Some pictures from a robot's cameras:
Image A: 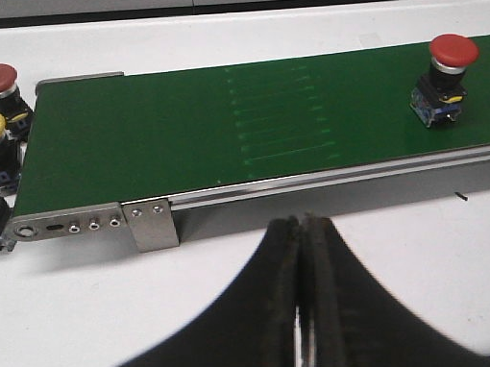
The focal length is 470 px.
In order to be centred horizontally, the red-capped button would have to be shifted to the left.
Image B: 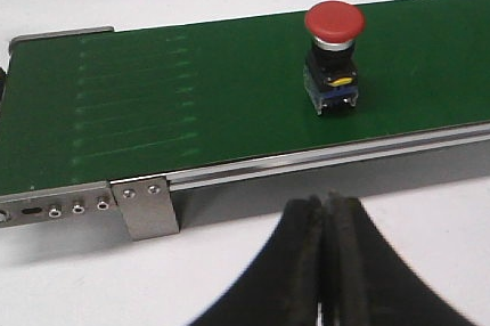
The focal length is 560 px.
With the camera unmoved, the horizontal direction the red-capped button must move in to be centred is left.
